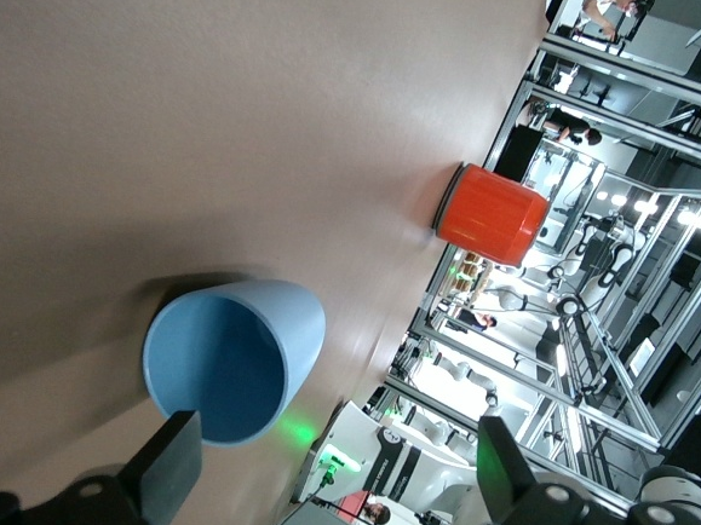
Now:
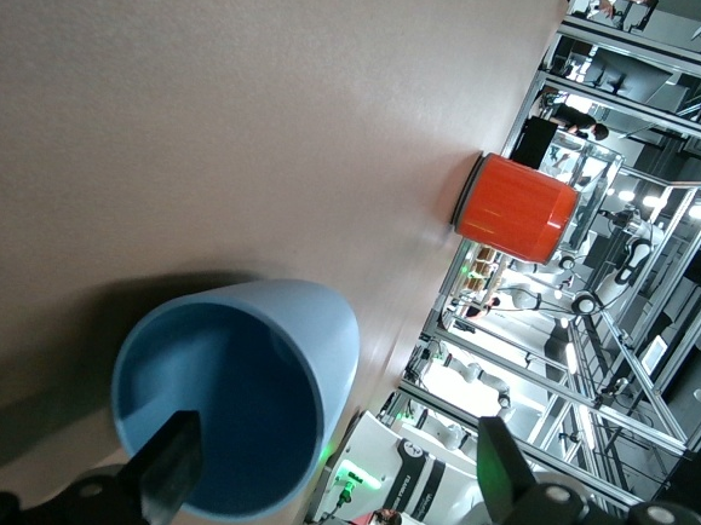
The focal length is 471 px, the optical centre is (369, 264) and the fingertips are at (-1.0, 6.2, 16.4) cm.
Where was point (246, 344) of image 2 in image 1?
[237, 328]
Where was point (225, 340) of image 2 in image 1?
[222, 325]
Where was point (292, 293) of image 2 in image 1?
[271, 290]
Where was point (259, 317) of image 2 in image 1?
[246, 307]
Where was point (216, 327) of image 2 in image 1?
[215, 314]
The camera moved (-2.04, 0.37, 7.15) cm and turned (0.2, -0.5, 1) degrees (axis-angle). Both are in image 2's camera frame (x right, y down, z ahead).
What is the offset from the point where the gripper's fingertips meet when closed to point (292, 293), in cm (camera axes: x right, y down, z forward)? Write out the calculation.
In image 1: (271, 290)
Lens distortion: small
With the camera's turn undone = (271, 290) rotated by (-0.2, 0.5, -1) degrees = (276, 293)
Parallax in x = 276 - 292 = -16 px
Pixels from centre = 276 - 369 = -93 px
Depth = (focal length * move right - pixels from centre * move ahead) / parallax = (471 * (-2.04) - (-93) * 7.15) / (-16) = (-960.84 - (-664.95)) / (-16) = -295.89 / (-16) = 18.5 cm
Right of the camera = (x - centre x) * depth / focal length = (292 - 369) * 18.5 / 471 = -3.0 cm
Down from the camera = (y - centre y) * depth / focal length = (293 - 264) * 18.5 / 471 = 1.1 cm
From the fingertips = (right, down, depth) - fingertips = (-3.0, 1.1, 18.5) - (-1.0, 6.2, 16.4) = (-2.0, -5.1, 2.1) cm
If I closed now, would that point be between the fingertips? no
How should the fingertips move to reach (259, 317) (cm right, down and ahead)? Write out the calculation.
In image 1: (246, 307)
Lens distortion: small
With the camera's turn undone = (246, 307) rotated by (-0.2, 0.5, -1) degrees = (251, 311)
Parallax in x = 251 - 259 = -8 px, too small to triangulate
Estimated depth ~ 14.5 cm
Right of the camera = (x - centre x) * depth / focal length = (259 - 369) * 14.5 / 471 = -3.4 cm
Down from the camera = (y - centre y) * depth / focal length = (317 - 264) * 14.5 / 471 = 1.6 cm
From the fingertips = (right, down, depth) - fingertips = (-3.4, 1.6, 14.5) - (-1.0, 6.2, 16.4) = (-2.4, -4.6, -1.9) cm
If I closed now, would that point be between the fingertips? no
